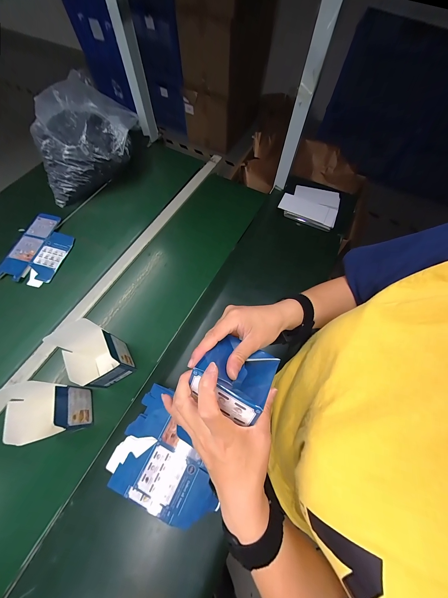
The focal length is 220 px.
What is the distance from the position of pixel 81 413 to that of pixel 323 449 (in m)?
0.48

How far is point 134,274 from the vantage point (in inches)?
25.42

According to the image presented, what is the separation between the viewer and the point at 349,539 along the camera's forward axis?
0.502 feet

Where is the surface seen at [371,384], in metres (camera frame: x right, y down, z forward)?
(0.131, 0.075, 0.194)

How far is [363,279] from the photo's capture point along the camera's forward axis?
12.36 inches

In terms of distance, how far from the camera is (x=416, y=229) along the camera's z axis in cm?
169.0

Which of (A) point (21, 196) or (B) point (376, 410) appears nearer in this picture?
(B) point (376, 410)

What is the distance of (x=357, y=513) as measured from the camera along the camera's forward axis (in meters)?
0.16

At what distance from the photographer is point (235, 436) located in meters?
0.21

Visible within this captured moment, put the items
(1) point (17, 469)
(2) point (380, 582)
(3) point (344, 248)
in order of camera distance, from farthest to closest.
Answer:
1. (3) point (344, 248)
2. (1) point (17, 469)
3. (2) point (380, 582)

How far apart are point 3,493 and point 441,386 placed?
737mm

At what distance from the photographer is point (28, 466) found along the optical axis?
458 mm

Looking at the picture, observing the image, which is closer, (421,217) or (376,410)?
(376,410)

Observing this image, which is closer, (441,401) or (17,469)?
(441,401)

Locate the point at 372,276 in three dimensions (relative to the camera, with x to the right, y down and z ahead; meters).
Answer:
(0.205, -0.031, 0.302)

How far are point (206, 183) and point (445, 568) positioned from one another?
83.1cm

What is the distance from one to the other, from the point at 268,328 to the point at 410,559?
197mm

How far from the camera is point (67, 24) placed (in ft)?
4.51

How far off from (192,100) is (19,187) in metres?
1.34

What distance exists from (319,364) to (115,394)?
0.49 m

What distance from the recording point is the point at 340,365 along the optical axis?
223mm

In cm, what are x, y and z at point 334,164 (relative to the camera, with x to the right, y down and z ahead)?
(47.4, -57.6, 94.0)

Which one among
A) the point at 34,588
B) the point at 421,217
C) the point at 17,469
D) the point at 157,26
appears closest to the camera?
the point at 34,588
